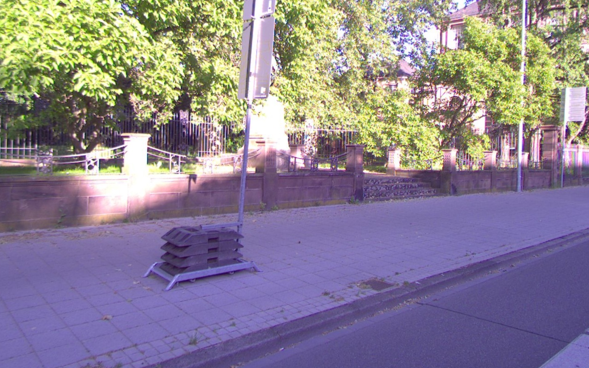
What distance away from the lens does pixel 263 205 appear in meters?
9.81

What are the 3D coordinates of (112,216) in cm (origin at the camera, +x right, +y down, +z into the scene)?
(-307, 53, 766)

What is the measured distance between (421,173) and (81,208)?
11696 mm

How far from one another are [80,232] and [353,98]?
36.6 meters

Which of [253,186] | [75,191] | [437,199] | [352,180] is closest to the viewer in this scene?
[75,191]

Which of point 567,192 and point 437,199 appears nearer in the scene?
point 437,199

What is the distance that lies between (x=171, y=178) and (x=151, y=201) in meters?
0.54

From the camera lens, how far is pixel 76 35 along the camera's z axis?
5.75m

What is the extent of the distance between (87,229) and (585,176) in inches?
971

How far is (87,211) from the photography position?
7392mm

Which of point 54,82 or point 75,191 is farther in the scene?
point 75,191

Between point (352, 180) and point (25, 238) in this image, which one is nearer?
point (25, 238)

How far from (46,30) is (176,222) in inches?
141

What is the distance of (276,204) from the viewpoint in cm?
1004

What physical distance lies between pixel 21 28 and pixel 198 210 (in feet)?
14.4

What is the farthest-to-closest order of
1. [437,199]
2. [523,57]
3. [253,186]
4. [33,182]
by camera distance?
[523,57] → [437,199] → [253,186] → [33,182]

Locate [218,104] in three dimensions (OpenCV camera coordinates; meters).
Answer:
(-1.38, -1.40, 8.21)

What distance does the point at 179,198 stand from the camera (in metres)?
8.48

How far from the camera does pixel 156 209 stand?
26.9 ft

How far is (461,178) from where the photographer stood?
15.5 metres

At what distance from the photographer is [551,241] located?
7948 millimetres

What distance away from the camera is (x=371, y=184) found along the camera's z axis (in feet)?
44.2

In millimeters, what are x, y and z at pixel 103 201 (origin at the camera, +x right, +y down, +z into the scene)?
(-3192, 279, 7564)
